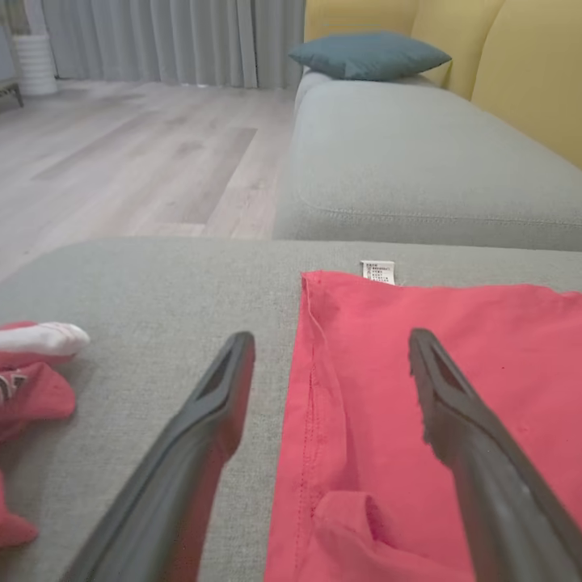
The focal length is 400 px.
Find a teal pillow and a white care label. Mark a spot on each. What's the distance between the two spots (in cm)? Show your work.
Teal pillow: at (381, 55), depth ≈ 143.0 cm
White care label: at (377, 269), depth ≈ 33.2 cm
Gap in the image plane ≈ 91.0 cm
Depth gap = 143.0 - 33.2 = 109.8 cm
Distance = √(gap in the image plane² + depth gap²) = √(91.0² + 109.8²) = 142.6 cm
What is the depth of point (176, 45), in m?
3.118
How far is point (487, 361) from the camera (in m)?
0.240
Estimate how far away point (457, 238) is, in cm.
54.4
